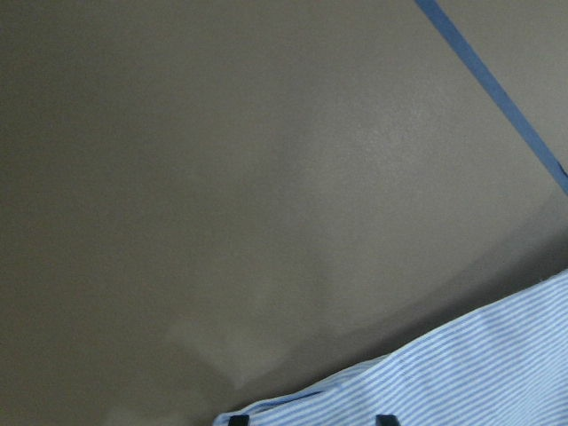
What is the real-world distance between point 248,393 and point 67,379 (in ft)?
0.214

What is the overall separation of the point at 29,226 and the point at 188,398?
0.082 meters

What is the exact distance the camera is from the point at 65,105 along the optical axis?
0.447 feet

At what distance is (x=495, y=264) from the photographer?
0.220 metres

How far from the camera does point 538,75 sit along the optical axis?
0.235 meters

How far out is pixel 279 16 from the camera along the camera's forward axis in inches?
6.61

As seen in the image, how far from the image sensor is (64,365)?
13.6 centimetres

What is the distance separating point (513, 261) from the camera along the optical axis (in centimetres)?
22.6

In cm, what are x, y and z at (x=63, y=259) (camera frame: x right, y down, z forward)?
(-7.3, 1.5, 13.6)

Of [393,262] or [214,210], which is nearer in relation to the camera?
[214,210]

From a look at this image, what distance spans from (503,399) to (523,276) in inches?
2.79

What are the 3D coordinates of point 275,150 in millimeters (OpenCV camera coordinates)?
(-4, -26, 167)

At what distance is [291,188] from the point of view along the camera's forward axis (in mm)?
170

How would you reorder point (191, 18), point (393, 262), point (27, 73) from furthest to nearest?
1. point (393, 262)
2. point (191, 18)
3. point (27, 73)

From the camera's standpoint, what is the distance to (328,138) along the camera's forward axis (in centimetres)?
17.8

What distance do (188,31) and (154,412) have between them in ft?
0.457

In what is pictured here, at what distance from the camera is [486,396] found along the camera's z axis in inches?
7.35

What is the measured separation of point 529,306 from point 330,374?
10.9 cm

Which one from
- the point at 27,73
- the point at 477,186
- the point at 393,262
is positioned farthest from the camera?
the point at 477,186

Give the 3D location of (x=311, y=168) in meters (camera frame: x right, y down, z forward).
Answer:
(0.011, -0.020, 0.174)

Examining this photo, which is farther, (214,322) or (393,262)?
(393,262)

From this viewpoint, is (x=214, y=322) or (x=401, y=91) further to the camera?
(x=401, y=91)

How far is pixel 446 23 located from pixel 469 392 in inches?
6.93
